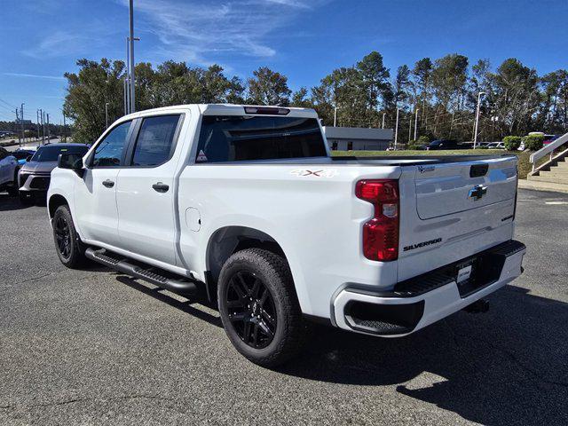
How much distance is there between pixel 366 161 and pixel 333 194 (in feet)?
4.10

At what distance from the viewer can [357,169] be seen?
267 cm

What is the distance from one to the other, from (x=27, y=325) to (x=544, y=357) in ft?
14.6

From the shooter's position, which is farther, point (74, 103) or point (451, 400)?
point (74, 103)

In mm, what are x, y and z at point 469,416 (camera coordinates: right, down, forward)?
(1137, 1252, 2809)

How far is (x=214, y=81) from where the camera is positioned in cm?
7950

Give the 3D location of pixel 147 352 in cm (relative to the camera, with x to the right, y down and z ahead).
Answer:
(-109, 112, 365)

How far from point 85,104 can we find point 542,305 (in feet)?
213

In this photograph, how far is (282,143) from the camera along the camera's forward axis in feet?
15.3

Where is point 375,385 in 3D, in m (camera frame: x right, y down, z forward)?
(0.64, 1.20, 3.18)

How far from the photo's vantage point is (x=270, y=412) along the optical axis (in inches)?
113

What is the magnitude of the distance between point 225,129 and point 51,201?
3443mm

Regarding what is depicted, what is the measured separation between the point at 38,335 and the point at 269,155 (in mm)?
2633

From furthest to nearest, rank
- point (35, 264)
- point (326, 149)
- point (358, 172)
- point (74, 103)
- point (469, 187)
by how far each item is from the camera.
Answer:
point (74, 103), point (35, 264), point (326, 149), point (469, 187), point (358, 172)

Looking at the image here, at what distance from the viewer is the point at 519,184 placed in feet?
58.0

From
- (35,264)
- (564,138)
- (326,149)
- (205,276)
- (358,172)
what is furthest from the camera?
(564,138)

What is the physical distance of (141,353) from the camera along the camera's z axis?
3.63 metres

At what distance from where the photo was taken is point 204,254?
3689 mm

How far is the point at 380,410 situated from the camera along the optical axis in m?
2.88

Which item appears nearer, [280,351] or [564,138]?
[280,351]

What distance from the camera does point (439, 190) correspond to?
2.88 metres

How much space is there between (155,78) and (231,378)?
72.5 meters

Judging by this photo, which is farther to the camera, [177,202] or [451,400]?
[177,202]
